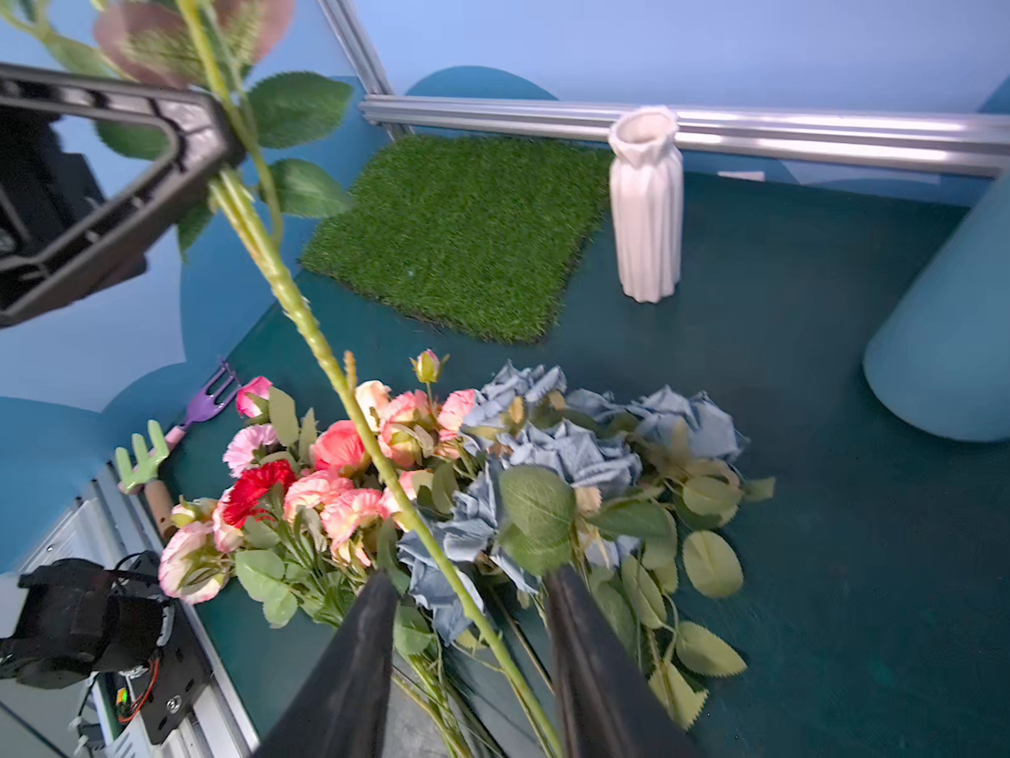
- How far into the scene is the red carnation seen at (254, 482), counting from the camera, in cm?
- The red carnation seen at (254, 482) sits about 41.6 cm away.
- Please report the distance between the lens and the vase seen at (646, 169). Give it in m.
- The vase seen at (646, 169) sits about 0.340 m away.
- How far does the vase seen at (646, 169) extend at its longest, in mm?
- Probably 172 mm.
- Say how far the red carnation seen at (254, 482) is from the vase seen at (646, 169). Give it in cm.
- Straight line: 44.0 cm.
